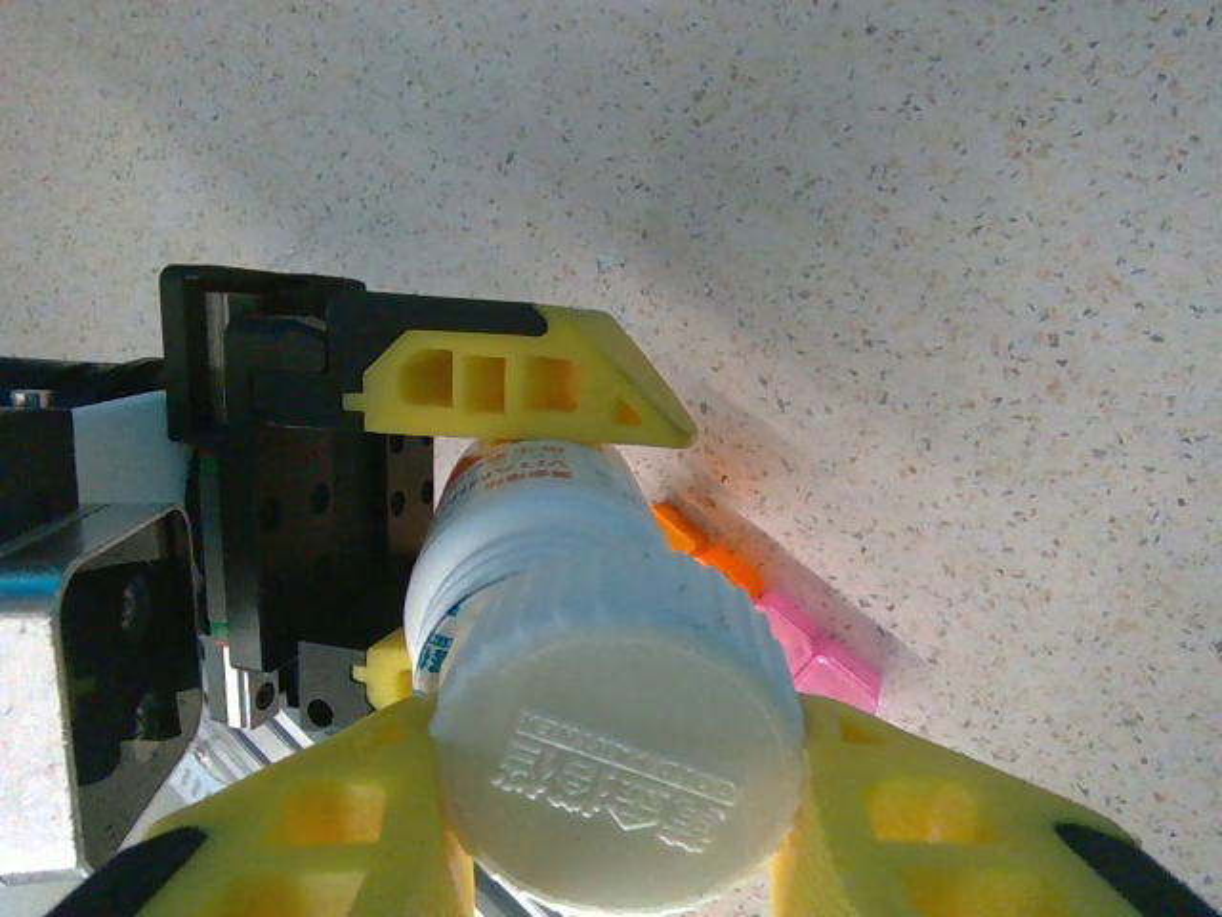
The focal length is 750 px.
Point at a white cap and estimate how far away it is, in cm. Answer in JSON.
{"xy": [617, 725], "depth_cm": 7.6}
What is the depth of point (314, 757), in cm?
7.5
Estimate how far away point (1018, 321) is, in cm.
24.8
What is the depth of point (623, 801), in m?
0.079
